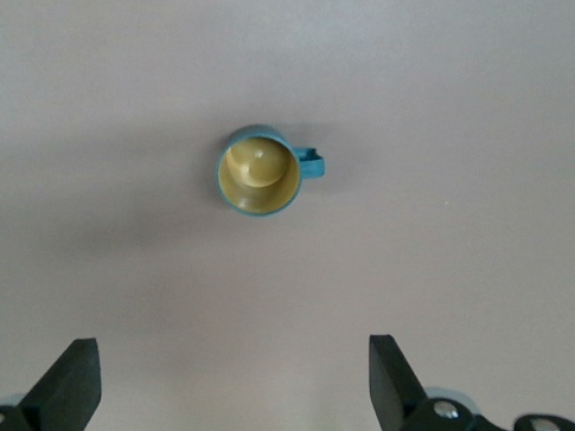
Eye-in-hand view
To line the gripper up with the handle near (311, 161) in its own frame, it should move 0.059 m right and 0.043 m up.
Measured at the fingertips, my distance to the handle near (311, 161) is 0.301 m.
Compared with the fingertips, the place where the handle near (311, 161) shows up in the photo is higher.
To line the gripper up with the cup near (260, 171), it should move 0.009 m right and 0.027 m up.
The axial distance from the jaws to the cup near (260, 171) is 0.350 m.
